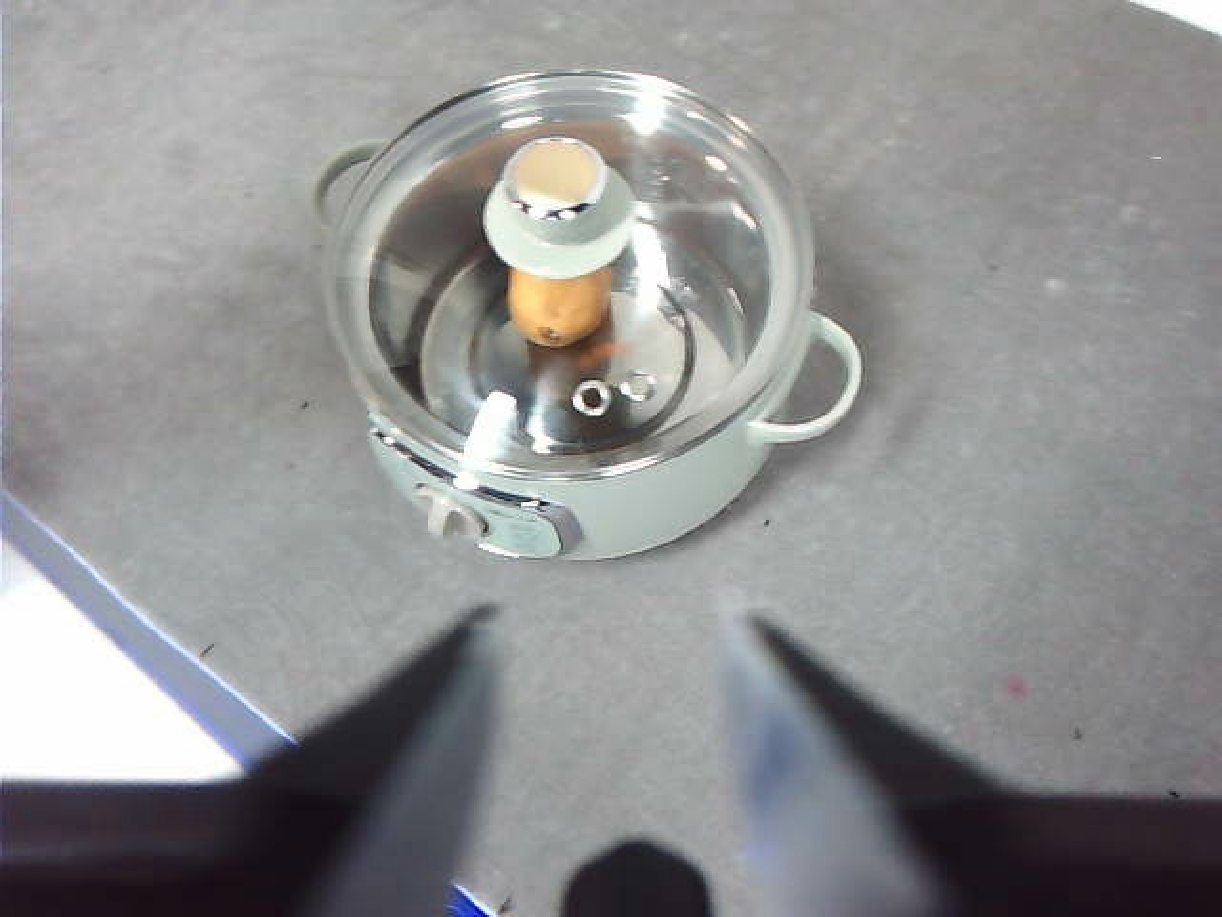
[request] How wide must the gripper open to fit around the pot?
a: 0.345 m b: 0.160 m c: 0.235 m
[reply] c
[request] How far does the pot lie from the point of view of this shot?
a: 0.849 m b: 0.408 m
[reply] b
